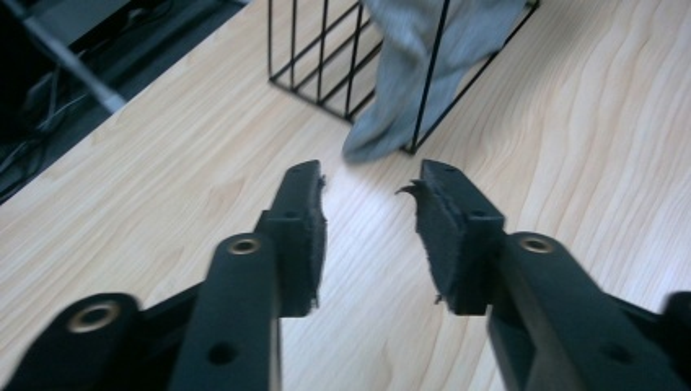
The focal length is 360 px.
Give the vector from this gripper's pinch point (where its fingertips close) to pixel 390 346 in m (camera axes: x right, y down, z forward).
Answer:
(0.015, 0.081, 0.083)

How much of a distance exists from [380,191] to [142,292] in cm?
17.7

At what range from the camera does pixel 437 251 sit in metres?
0.092

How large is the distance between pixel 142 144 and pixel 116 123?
0.175 ft

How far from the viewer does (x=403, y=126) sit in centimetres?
25.1

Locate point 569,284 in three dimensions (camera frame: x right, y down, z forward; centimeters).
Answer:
(4.0, 1.6, 6.2)

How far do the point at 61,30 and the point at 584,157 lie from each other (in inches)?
63.64

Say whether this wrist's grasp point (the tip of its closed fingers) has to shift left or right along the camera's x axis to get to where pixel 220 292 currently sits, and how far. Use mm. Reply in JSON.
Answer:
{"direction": "left", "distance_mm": 32}

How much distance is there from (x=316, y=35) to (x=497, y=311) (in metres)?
0.339

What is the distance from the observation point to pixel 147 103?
351mm

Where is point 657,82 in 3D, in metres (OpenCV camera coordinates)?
(0.221, -0.080, 0.249)

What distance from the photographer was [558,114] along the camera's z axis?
0.250m

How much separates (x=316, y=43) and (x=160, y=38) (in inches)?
64.57

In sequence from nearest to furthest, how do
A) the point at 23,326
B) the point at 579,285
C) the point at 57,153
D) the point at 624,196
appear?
the point at 579,285, the point at 624,196, the point at 23,326, the point at 57,153

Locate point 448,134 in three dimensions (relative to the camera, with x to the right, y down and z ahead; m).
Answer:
(0.076, -0.045, 0.260)

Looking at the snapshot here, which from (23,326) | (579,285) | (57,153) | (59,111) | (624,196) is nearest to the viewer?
(579,285)

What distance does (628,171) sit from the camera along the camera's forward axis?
0.220m

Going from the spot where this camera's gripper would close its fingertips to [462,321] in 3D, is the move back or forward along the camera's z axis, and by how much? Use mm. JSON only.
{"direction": "forward", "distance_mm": 83}

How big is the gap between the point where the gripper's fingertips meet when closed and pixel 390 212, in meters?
0.127

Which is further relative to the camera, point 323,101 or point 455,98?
point 323,101

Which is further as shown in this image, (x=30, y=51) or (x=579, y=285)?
(x=30, y=51)

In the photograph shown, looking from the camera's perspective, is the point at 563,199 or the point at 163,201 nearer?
the point at 563,199

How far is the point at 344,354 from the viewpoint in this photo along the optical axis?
7.75 inches

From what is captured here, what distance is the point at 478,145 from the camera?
250 mm

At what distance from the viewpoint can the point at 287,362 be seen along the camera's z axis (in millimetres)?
200

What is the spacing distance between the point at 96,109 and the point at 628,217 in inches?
69.32

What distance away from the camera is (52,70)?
159.4cm
